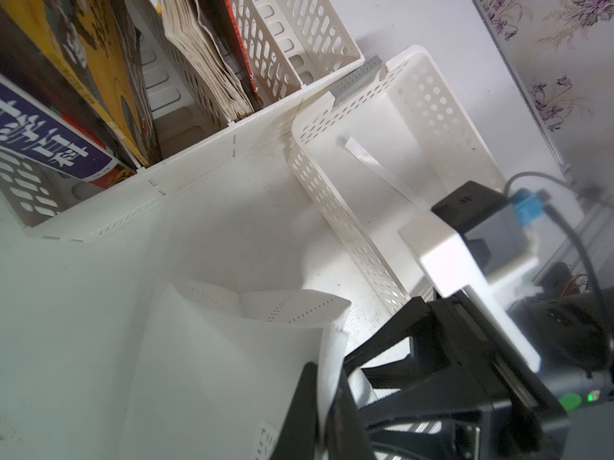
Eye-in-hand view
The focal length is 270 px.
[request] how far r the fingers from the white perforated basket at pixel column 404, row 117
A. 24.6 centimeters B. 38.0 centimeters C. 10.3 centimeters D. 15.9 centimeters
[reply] B
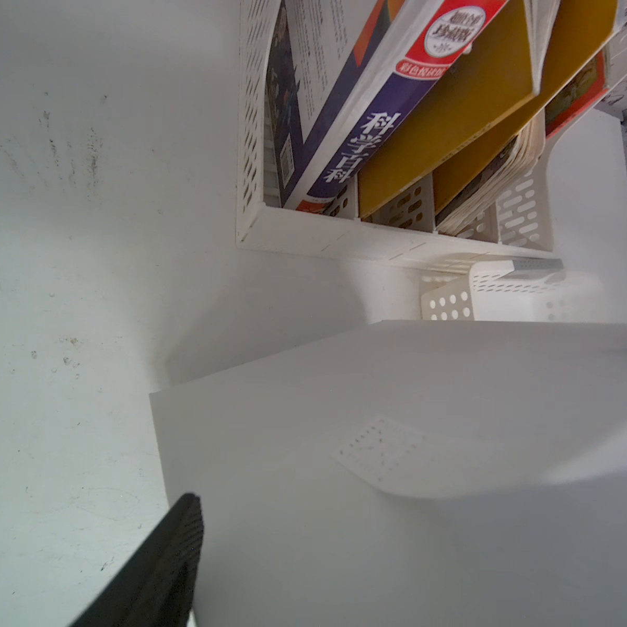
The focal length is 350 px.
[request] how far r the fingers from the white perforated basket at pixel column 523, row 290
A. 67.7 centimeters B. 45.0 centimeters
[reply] B
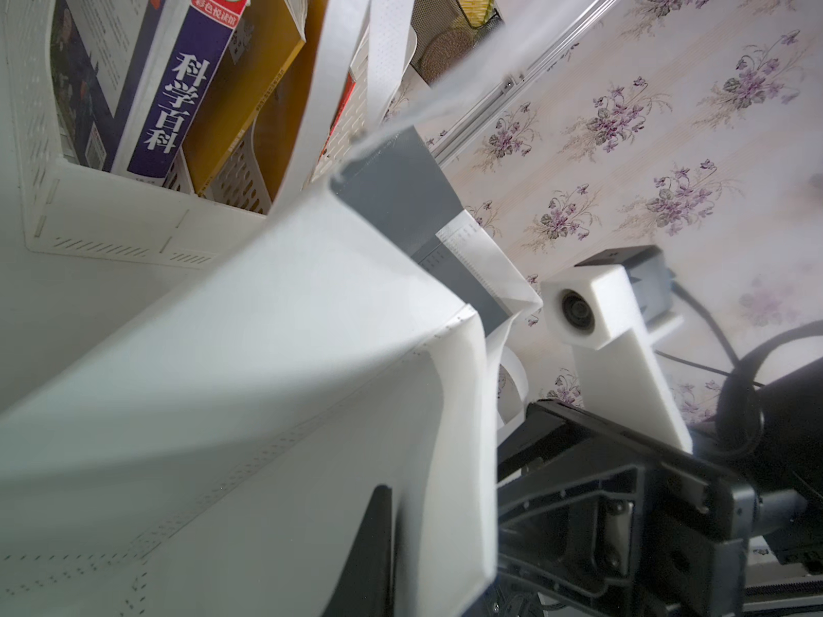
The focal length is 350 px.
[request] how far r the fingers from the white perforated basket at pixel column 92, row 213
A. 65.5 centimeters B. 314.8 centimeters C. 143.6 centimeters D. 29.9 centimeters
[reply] D
